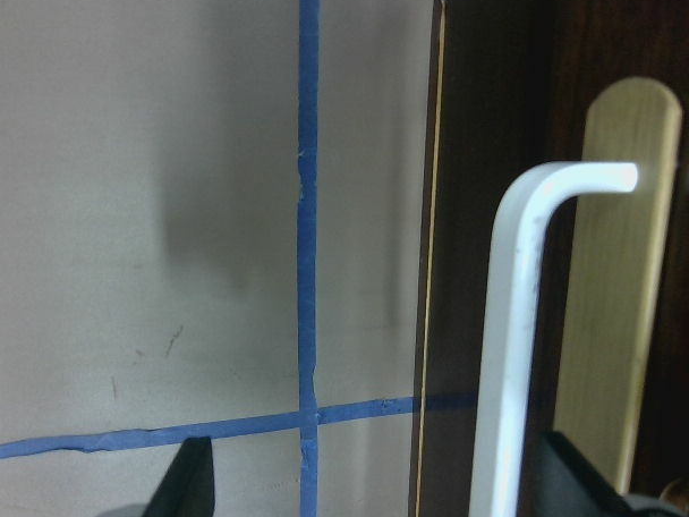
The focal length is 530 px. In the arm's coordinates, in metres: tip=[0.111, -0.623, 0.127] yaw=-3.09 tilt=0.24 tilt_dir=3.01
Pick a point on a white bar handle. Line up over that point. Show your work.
White bar handle: pixel (508, 358)
Going straight down, the gripper lands at: (297, 328)
Offset right in the image ~ 0.043 m
Offset up in the image ~ 0.025 m (as if seen from straight overhead; perspective puts the point's pixel below the landing spot)
Image right, in the arm's axes = (cos(yaw), sin(yaw)) = (cos(-3.09), sin(-3.09)) = (-0.999, -0.052)
Image up, in the arm's axes = (-sin(yaw), cos(yaw)) = (0.052, -0.999)
Move = offset right * image right + offset up * image up = 0.043 * (-0.999, -0.052) + 0.025 * (0.052, -0.999) = (-0.042, -0.027) m
Goal = tip + move = (0.111, -0.623) + (-0.042, -0.027) = (0.069, -0.650) m
Distance to move = sqrt((-0.042)**2 + (-0.027)**2) = 0.050 m
Already lined up (within 0.02 m)? 0.050 >= 0.02, so no
